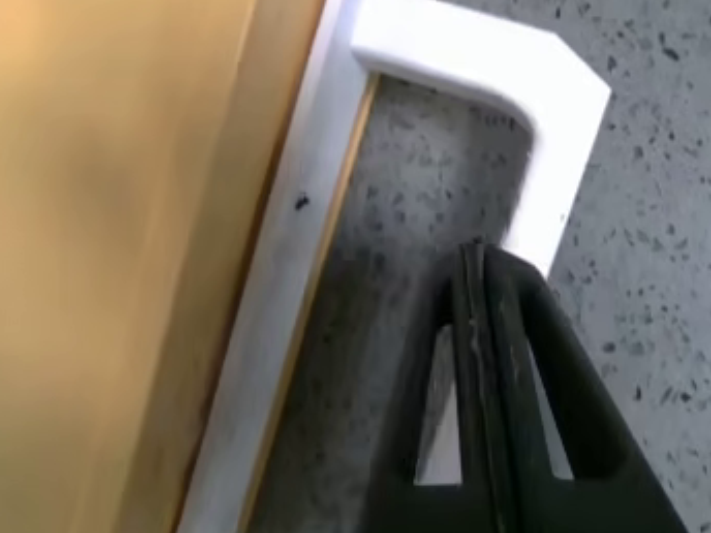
- nearer the camera? point (259, 98) or point (604, 211)
- Point (259, 98)
- I'm trying to figure out how much farther back point (507, 180) is than point (106, 42). Any idea?
- 2 in
- For my depth test, please say which of point (34, 79) and point (515, 426) is the farther object.
- Point (34, 79)
- Estimate, in the real 3D scene, the distance from point (34, 79) to point (604, 211).
- 5 in
- Quick sanity check: point (685, 449) more than 2.8 in out from the camera? (Y/N)
- Y
